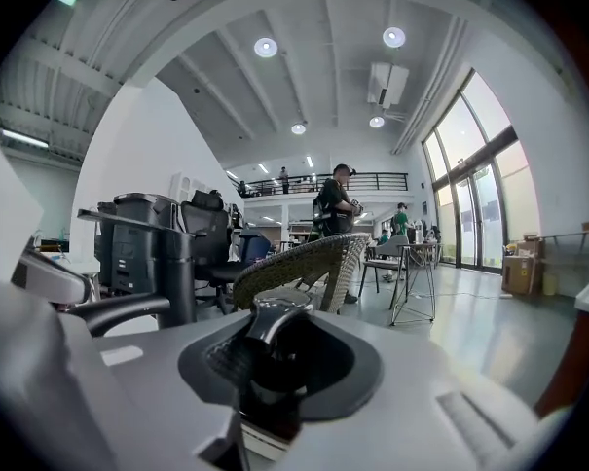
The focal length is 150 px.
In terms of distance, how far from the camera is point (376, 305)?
1365 millimetres

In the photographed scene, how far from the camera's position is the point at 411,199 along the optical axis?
4.712 metres

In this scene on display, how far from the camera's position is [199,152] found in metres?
2.643

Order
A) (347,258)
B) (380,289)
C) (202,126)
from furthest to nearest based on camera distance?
(202,126)
(380,289)
(347,258)

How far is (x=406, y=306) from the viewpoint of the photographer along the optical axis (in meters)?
1.242

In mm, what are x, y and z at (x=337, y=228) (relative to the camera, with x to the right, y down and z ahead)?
(469, -81, 1588)

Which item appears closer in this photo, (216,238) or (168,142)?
(216,238)

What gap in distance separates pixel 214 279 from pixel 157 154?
102.75 inches

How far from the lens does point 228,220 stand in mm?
1475

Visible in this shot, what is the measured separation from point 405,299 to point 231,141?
26.551 feet

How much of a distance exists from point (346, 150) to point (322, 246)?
6543 millimetres

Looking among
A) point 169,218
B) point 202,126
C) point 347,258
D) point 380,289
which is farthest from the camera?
point 202,126

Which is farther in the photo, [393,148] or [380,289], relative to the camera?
[393,148]

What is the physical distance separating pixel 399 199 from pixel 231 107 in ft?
23.787

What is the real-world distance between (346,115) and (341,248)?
6.568 m

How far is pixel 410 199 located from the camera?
15.439ft

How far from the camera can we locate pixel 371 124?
3982 mm

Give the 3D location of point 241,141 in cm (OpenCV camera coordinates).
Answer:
(-245.5, -452.0, 609.9)

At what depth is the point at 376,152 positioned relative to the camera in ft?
16.847

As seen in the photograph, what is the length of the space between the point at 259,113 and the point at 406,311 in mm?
7257

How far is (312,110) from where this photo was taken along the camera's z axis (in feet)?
15.393

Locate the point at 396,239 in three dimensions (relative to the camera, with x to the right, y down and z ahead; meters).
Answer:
(1.254, 0.051, 1.624)
